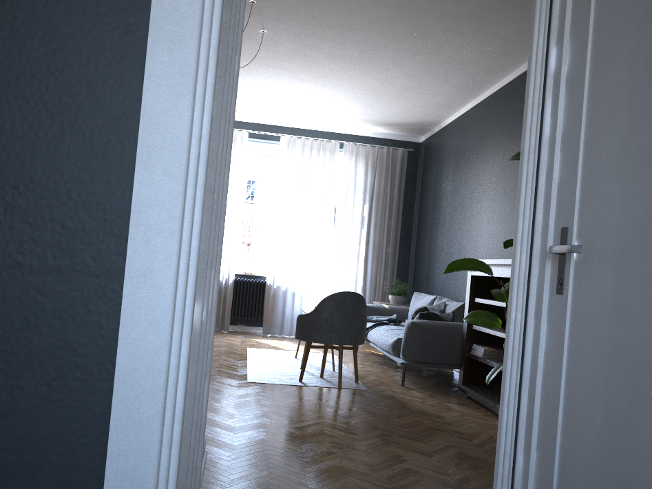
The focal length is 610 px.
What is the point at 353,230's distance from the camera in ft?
28.1

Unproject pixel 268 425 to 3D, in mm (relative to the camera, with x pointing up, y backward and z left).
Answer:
(-1100, -3701, 348)

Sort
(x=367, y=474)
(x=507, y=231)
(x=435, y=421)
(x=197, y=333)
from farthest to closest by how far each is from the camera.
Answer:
1. (x=507, y=231)
2. (x=435, y=421)
3. (x=367, y=474)
4. (x=197, y=333)

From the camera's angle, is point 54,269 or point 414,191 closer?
point 54,269

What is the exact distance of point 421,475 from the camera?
3011 mm

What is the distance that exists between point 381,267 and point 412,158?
1688 mm

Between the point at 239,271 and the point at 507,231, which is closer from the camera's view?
the point at 507,231

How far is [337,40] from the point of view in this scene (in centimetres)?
542

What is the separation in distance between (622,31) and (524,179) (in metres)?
0.53

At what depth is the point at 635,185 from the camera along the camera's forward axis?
1.58 metres

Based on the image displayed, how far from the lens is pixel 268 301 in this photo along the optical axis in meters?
8.44

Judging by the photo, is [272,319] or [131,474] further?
[272,319]

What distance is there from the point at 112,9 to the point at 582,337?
148cm

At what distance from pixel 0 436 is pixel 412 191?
27.1 feet

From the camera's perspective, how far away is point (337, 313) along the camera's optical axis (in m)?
5.06

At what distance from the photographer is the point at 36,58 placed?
3.13 ft

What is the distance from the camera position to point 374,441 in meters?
3.54

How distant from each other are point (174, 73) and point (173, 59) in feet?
0.07

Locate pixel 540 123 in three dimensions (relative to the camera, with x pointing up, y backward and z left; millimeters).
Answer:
(401, -2030, -713)

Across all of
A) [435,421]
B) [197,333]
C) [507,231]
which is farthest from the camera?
[507,231]

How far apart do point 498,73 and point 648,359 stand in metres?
4.91

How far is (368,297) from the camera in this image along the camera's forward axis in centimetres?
863

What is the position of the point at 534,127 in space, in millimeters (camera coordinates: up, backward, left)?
(393, -2046, -698)
